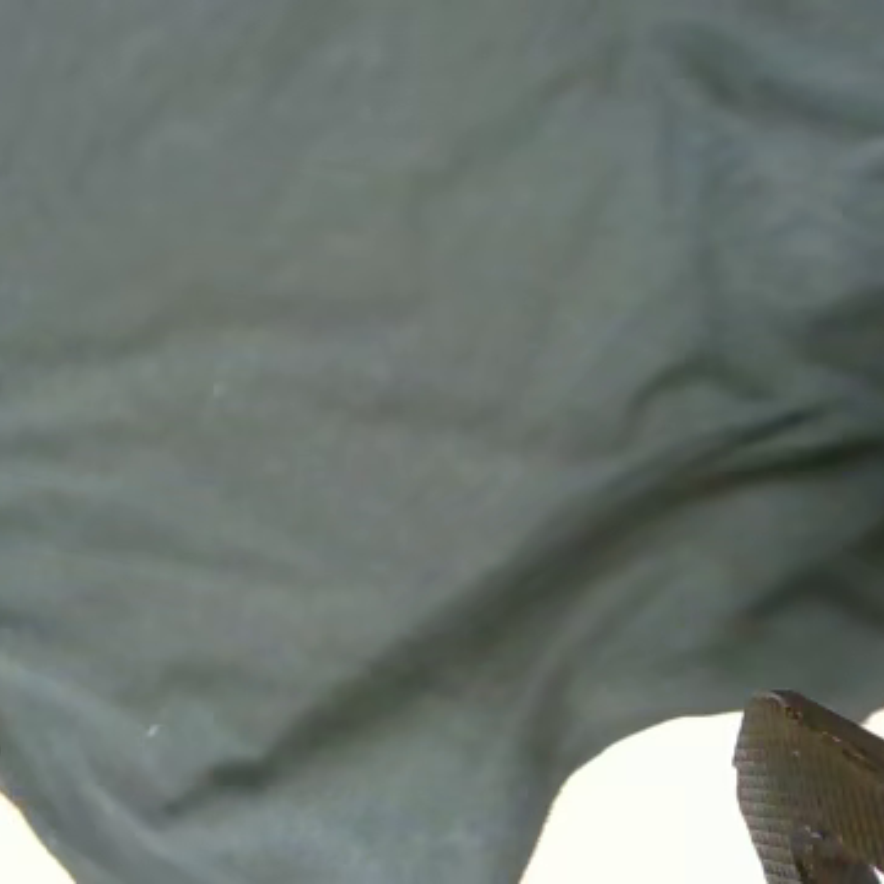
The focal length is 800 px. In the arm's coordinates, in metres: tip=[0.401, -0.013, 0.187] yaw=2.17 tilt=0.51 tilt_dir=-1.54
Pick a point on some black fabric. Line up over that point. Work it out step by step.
Black fabric: pixel (460, 379)
Going straight down, the gripper lands at: (614, 457)
Gap right in the image ≈ -0.056 m
Gap up in the image ≈ 0.025 m
Image right, in the arm's axes = (cos(yaw), sin(yaw)) = (cos(2.17), sin(2.17)) = (-0.564, 0.826)
Image up, in the arm's axes = (-sin(yaw), cos(yaw)) = (-0.826, -0.564)
Move = gap right · image right + gap up · image up = -0.056 · (-0.564, 0.826) + 0.025 · (-0.826, -0.564) = (0.011, -0.060) m
New position = tip + move = (0.401, -0.013) + (0.011, -0.060) = (0.412, -0.073) m
Distance to move = √(0.011² + (-0.060)²) = 0.061 m
Lined up to begin with (within 0.02 m)? 0.061 ≥ 0.02, so no
